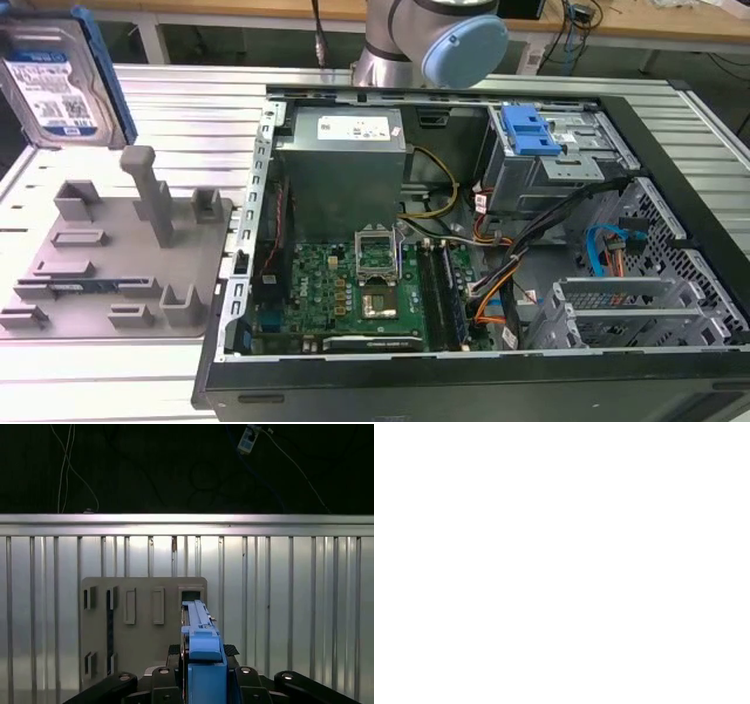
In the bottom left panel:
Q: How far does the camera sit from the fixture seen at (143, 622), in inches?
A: Its depth is about 15 inches.
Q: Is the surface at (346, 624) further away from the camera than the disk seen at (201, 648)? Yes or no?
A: Yes.
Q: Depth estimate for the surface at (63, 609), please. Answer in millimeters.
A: I'd say 391 millimeters.
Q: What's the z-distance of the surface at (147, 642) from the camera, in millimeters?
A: I'd say 385 millimeters.
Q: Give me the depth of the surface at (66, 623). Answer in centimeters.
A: That's 39 centimeters.
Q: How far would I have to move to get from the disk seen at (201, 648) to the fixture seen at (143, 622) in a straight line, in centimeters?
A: Straight line: 27 centimeters.
